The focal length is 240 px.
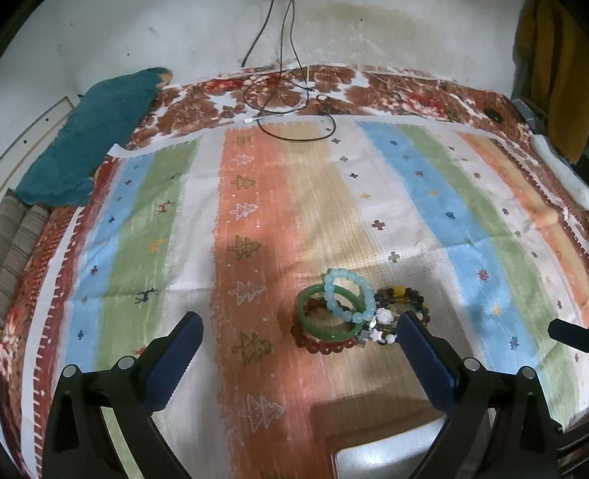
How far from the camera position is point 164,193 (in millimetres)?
382

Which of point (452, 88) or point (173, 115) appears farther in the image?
point (452, 88)

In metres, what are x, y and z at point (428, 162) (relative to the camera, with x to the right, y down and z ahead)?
(0.286, -0.168, 0.433)

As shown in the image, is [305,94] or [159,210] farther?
[305,94]

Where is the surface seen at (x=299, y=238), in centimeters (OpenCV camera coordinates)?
(0.7, -0.1, 31.5)

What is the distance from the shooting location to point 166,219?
13.44 inches

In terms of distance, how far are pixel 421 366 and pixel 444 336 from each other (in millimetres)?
201

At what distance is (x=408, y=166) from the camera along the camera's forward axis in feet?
1.374

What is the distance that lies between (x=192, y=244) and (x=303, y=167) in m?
0.228

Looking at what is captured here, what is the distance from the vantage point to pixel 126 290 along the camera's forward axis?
265 millimetres

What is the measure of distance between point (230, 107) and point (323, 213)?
46.9 cm

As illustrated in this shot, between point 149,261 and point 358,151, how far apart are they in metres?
0.422

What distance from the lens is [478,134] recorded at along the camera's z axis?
1.856 ft

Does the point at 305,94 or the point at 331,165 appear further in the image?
the point at 305,94

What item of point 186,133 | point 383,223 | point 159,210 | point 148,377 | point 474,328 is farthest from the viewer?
point 186,133

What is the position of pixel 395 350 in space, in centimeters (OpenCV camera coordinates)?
(10.8, 11.9, 22.0)

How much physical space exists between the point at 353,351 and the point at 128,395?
22.0 centimetres

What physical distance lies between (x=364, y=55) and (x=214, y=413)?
1048 millimetres

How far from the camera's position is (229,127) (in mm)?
514

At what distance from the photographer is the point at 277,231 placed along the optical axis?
32.3cm

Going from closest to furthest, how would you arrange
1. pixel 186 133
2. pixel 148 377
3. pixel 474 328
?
pixel 148 377 → pixel 474 328 → pixel 186 133

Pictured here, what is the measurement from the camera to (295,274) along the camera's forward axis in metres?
0.282

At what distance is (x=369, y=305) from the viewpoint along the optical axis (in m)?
0.242
